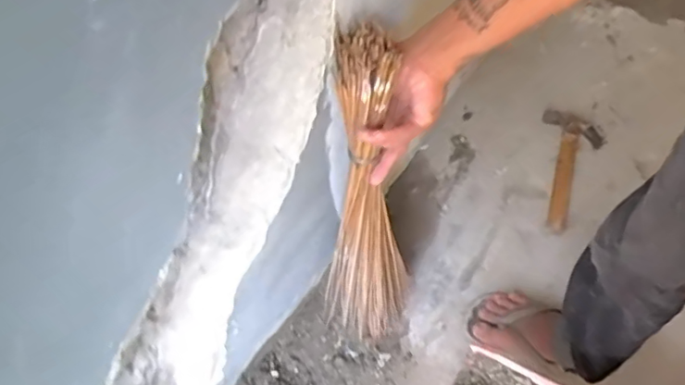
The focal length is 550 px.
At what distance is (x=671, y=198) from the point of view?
533 millimetres

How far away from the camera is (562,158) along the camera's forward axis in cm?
110.6

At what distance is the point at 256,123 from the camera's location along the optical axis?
583mm

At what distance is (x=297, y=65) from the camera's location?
54.0 cm

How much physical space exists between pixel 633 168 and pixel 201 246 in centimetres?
89.4

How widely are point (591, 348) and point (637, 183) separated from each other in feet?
1.472

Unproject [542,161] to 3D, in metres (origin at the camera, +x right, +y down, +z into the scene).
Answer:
(0.408, -0.063, 1.120)

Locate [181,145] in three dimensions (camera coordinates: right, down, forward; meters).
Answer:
(-0.116, -0.034, 0.397)

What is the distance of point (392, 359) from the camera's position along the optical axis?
36.93 inches

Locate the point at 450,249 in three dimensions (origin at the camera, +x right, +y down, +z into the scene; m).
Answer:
(0.202, 0.107, 1.029)

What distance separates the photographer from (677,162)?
1.760ft

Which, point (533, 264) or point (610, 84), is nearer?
point (533, 264)

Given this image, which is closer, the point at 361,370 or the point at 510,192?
the point at 361,370

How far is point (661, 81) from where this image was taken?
1.254 metres

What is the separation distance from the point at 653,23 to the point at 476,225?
675 millimetres

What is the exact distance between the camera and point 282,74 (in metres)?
0.549

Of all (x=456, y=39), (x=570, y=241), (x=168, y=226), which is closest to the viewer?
(x=168, y=226)

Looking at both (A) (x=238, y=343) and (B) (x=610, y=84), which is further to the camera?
(B) (x=610, y=84)

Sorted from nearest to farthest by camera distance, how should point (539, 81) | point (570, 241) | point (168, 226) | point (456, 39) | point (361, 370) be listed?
point (168, 226) → point (456, 39) → point (361, 370) → point (570, 241) → point (539, 81)

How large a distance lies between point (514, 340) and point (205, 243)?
23.24 inches

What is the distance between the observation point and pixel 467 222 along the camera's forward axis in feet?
3.448

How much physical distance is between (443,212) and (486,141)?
196 millimetres

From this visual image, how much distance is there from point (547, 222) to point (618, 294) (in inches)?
15.24
